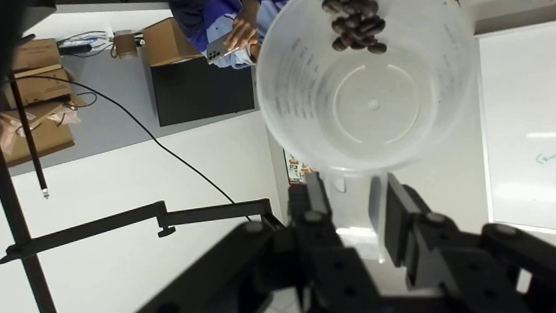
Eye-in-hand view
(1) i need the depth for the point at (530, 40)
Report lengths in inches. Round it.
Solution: roughly 63 inches
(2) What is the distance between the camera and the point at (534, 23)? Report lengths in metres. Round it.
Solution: roughly 1.61 metres
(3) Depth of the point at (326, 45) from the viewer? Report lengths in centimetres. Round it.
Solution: roughly 18 centimetres
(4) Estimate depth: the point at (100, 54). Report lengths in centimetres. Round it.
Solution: roughly 199 centimetres
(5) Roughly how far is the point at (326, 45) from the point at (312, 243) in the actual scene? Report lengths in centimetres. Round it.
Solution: roughly 10 centimetres
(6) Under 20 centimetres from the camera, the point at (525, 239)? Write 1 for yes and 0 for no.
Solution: 1
